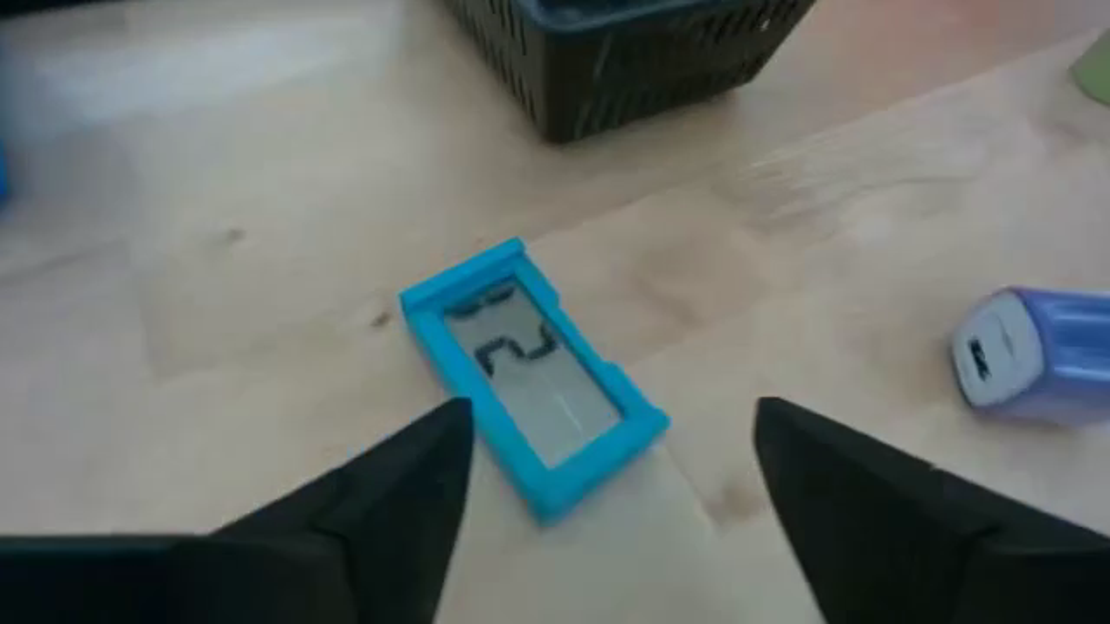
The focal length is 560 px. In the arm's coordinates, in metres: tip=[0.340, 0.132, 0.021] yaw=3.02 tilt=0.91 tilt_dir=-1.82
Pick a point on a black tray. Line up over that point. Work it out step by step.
Black tray: at (626, 63)
Going straight down, the gripper lands at: (597, 438)
Gap right in the picture ~ 0.008 m
Gap up in the picture ~ 0.101 m
Picture right, in the arm's axes = (cos(yaw), sin(yaw)) = (cos(3.02), sin(3.02)) = (-0.993, 0.121)
Picture up, in the arm's axes = (-sin(yaw), cos(yaw)) = (-0.121, -0.993)
Move = gap right * picture right + gap up * picture up = 0.008 * (-0.993, 0.121) + 0.101 * (-0.121, -0.993) = (-0.020, -0.099) m
New position = tip + move = (0.340, 0.132) + (-0.020, -0.099) = (0.320, 0.033) m
Distance to move = sqrt((-0.020)**2 + (-0.099)**2) = 0.101 m
Already lined up (within 0.02 m)? 0.101 >= 0.02, so no
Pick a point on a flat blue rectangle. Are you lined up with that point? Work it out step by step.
Flat blue rectangle: at (528, 375)
Going straight down, the gripper lands at: (597, 438)
Gap right in the picture ~ -0.015 m
Gap up in the picture ~ 0.015 m
Picture right, in the arm's axes = (cos(yaw), sin(yaw)) = (cos(3.02), sin(3.02)) = (-0.993, 0.121)
Picture up, in the arm's axes = (-sin(yaw), cos(yaw)) = (-0.121, -0.993)
Move = gap right * picture right + gap up * picture up = -0.015 * (-0.993, 0.121) + 0.015 * (-0.121, -0.993) = (0.013, -0.017) m
New position = tip + move = (0.340, 0.132) + (0.013, -0.017) = (0.353, 0.115) m
Distance to move = sqrt(0.013**2 + (-0.017)**2) = 0.021 m
Lined up (within 0.02 m)? 0.021 >= 0.02, so no
